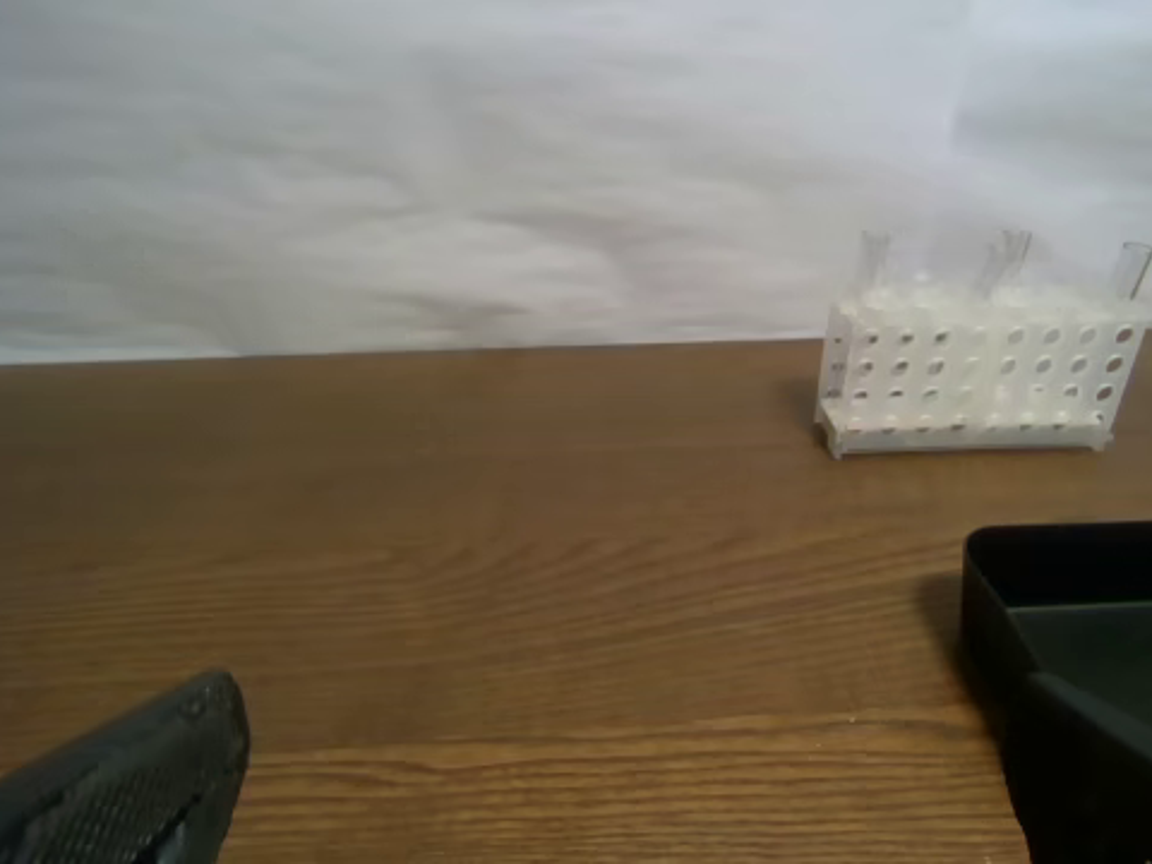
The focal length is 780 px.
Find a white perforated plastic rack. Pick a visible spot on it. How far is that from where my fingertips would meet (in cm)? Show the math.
Where the fingertips would meet: pixel (622, 721), depth ~ 9.7 cm
White perforated plastic rack: pixel (968, 370), depth ~ 45.1 cm
Forward = object depth - fingertip depth = 45.1 - 9.7 = 35.4 cm
Right of the fingertips ~ 20.2 cm
Down from the fingertips ~ -7.3 cm
Distance = sqrt(forward**2 + right**2 + down**2) = sqrt(35.4**2 + 20.2**2 + (-7.3)**2) = 41.4 cm
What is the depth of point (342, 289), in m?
0.606
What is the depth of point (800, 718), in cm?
30.9
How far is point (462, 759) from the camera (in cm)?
29.3
